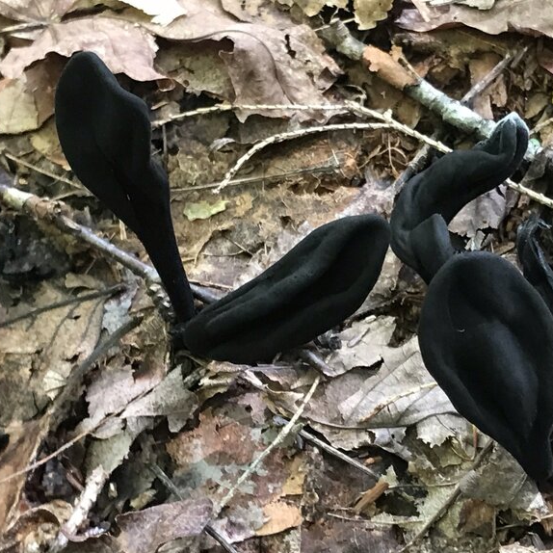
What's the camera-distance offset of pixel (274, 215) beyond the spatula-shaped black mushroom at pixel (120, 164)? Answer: Roughly 4.2 centimetres
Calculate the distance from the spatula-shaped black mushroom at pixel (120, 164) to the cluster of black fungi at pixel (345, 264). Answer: Roughly 3.0 centimetres
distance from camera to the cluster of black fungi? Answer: Roughly 14.5 centimetres
